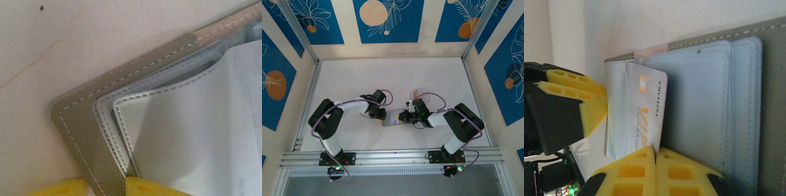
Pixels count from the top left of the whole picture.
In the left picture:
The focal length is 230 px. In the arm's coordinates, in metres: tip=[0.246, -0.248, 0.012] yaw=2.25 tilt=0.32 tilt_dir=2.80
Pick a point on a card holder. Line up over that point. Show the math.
Card holder: pixel (82, 138)
Where the gripper would land: (104, 187)
Offset right in the image ≈ -0.008 m
Offset up in the image ≈ 0.025 m
Image right, in the arm's axes = (cos(yaw), sin(yaw)) = (cos(2.25), sin(2.25)) = (-0.628, 0.778)
Image up, in the arm's axes = (-sin(yaw), cos(yaw)) = (-0.778, -0.628)
Move = offset right × image right + offset up × image up = -0.008 × (-0.628, 0.778) + 0.025 × (-0.778, -0.628) = (-0.014, -0.022) m
Target = tip + move = (0.246, -0.248) + (-0.014, -0.022) = (0.232, -0.270) m
Distance to move = √((-0.014)² + (-0.022)²) = 0.026 m
Lined up before the move (within 0.02 m)? 0.026 ≥ 0.02, so no
